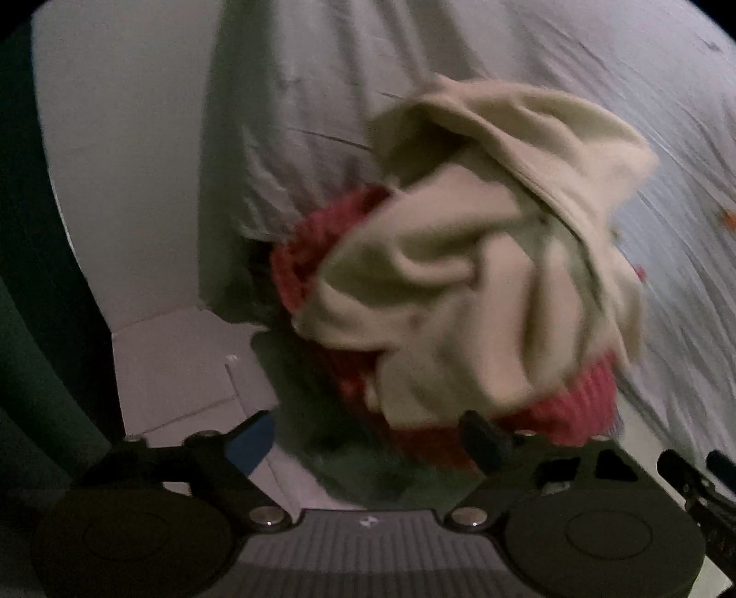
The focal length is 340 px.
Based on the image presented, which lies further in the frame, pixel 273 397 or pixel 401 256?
pixel 273 397

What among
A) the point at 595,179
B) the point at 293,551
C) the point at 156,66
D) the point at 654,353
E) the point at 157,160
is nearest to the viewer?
the point at 293,551

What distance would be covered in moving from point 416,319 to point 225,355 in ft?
0.844

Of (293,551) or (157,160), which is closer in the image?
(293,551)

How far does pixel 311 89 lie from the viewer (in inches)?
9.53

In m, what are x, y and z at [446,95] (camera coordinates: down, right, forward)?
(-0.148, 0.051, 0.185)

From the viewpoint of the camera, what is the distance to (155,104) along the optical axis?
0.226 meters

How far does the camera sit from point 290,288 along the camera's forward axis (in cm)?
27.7

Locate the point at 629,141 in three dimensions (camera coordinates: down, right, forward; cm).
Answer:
(-13.1, 18.9, 16.7)

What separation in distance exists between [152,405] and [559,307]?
36.6 centimetres

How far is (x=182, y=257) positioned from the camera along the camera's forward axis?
1.155 feet

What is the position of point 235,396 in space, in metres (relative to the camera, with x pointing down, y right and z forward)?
(0.077, -0.136, 0.326)

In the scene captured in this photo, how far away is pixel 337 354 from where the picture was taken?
210 millimetres

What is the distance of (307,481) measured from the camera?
27.8 centimetres

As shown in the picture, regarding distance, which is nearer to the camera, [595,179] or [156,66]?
[595,179]

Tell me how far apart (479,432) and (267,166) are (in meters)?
0.270

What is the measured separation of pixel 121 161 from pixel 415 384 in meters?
0.333

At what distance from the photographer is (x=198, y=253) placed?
359mm

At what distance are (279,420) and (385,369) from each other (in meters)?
0.174

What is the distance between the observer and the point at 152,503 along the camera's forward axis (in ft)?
0.172

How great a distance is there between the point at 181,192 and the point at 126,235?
0.256 ft

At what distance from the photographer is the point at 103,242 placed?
28.0 cm

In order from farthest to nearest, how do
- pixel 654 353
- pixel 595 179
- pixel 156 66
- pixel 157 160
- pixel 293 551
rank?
pixel 654 353, pixel 157 160, pixel 156 66, pixel 595 179, pixel 293 551
